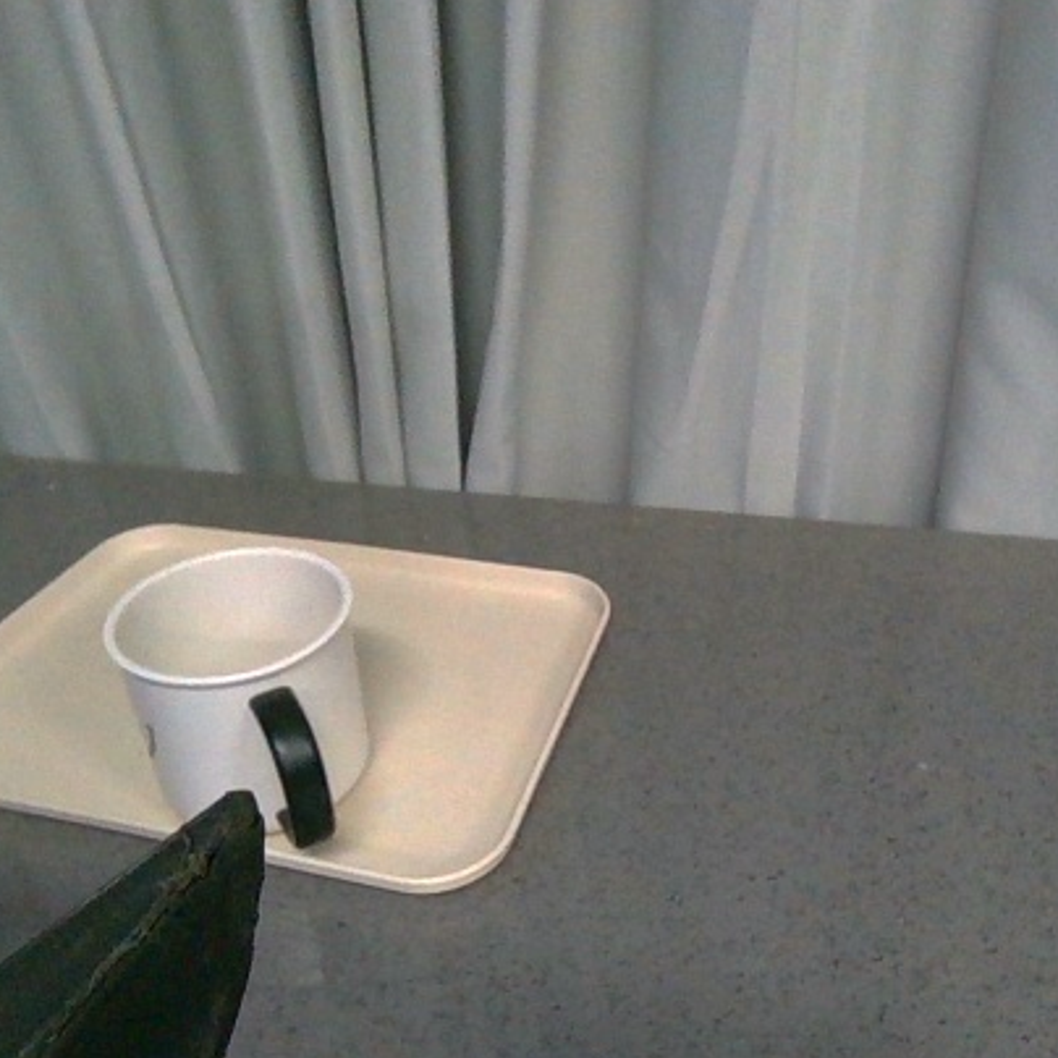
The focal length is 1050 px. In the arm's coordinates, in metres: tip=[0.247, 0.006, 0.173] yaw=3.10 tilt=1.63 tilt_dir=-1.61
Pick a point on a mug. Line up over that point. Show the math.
Mug: pixel (229, 645)
Going straight down, the gripper lands: below the image
Offset right in the image: about -0.183 m
Offset up in the image: about 0.321 m
Image right, in the arm's axes = (cos(yaw), sin(yaw)) = (cos(3.10), sin(3.10)) = (-0.999, 0.042)
Image up, in the arm's axes = (-sin(yaw), cos(yaw)) = (-0.042, -0.999)
Move = offset right * image right + offset up * image up = -0.183 * (-0.999, 0.042) + 0.321 * (-0.042, -0.999) = (0.169, -0.328) m
New position = tip + move = (0.247, 0.006) + (0.169, -0.328) = (0.416, -0.322) m
Length of the move = sqrt(0.169^2 + (-0.328)^2) = 0.369 m
Lined up before the move (within 0.02 m)? 0.369 >= 0.02, so no
